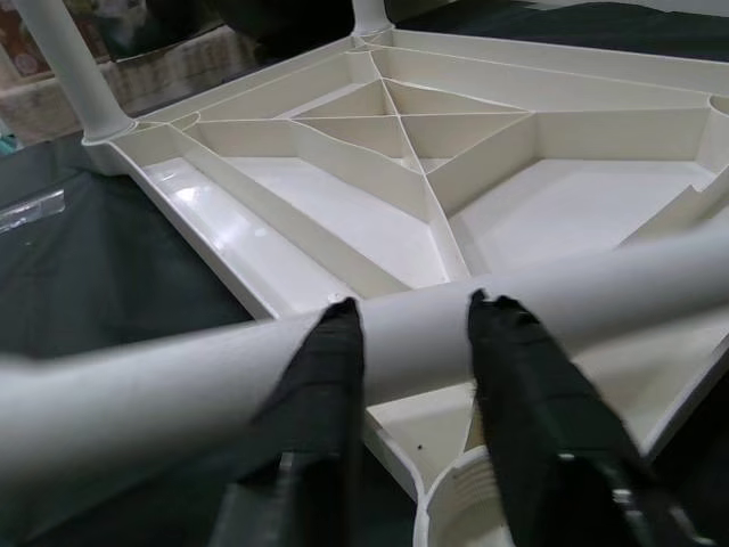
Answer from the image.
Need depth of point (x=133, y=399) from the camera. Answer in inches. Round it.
That's 4 inches.
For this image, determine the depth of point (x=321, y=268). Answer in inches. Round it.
Close to 10 inches.
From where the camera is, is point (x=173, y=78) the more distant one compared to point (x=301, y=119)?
Yep
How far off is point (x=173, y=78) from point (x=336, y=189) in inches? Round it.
I get 33 inches.
